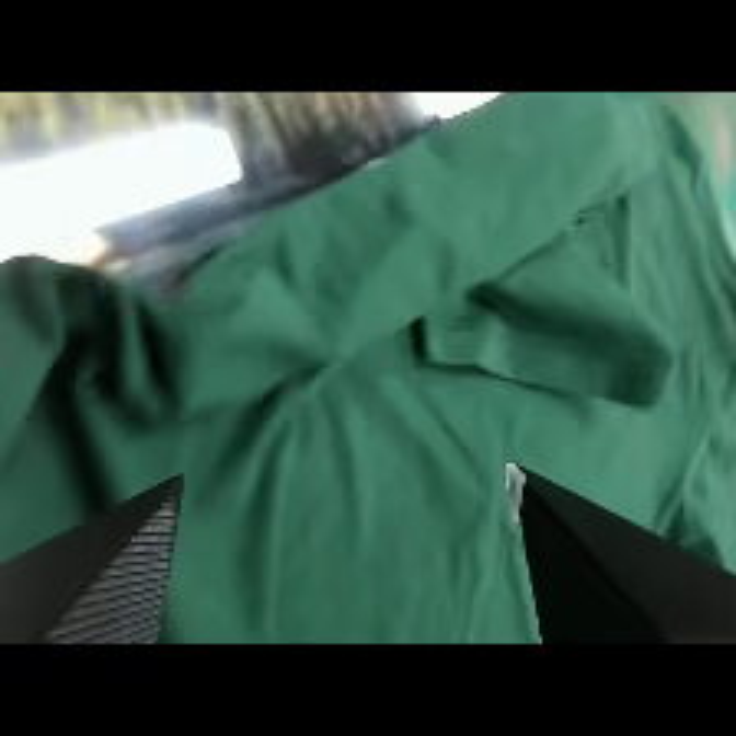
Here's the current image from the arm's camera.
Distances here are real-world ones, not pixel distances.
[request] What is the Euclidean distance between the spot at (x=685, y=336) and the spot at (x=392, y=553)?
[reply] approx 12.6 inches
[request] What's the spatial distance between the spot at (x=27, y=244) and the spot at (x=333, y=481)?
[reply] I get 6.7 inches.
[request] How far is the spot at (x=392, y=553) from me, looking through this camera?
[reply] Estimated at 15.7 inches.
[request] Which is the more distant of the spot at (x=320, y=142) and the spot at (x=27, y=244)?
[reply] The spot at (x=320, y=142), by depth.
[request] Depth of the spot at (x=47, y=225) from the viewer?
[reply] Close to 12.5 inches.
